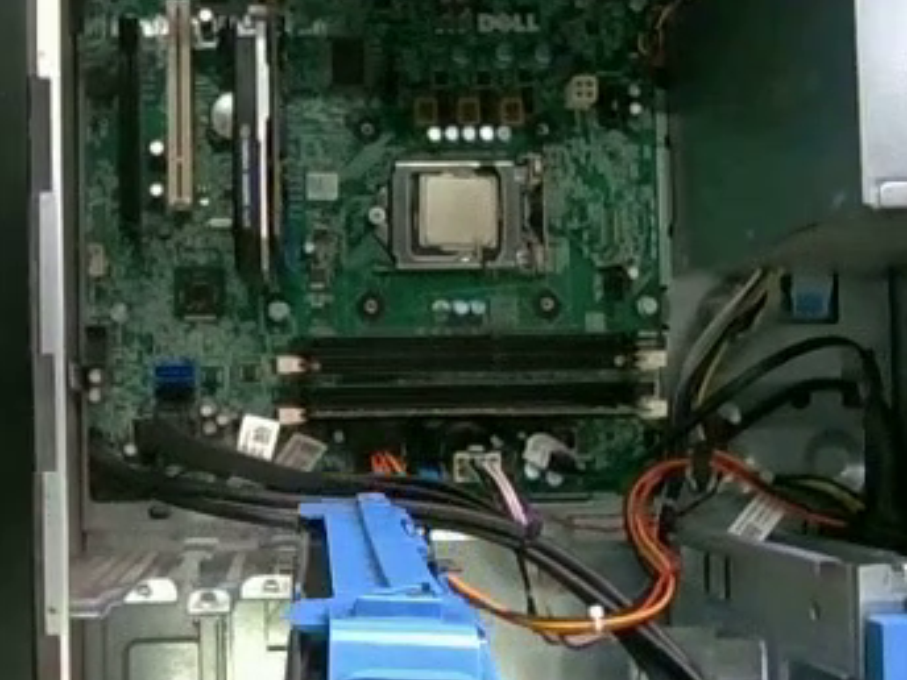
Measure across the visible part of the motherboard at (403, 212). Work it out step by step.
Actual span ≈ 24.4 cm
Endpoints: (83, 212), (660, 212)
Span in the image = 660 - 83 = 577 px
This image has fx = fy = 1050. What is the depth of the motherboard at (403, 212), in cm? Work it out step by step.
Depth = focal length · actual span / span in the image = 1050 · 24.4 / 577 = 44.4 cm
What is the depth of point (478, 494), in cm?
39.5
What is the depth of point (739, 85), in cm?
38.5
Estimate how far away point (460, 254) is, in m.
0.43
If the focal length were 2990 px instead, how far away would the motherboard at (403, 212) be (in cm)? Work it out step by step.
Depth = focal length · actual span / span in the image = 2990 · 24.4 / 577 = 126.4 cm
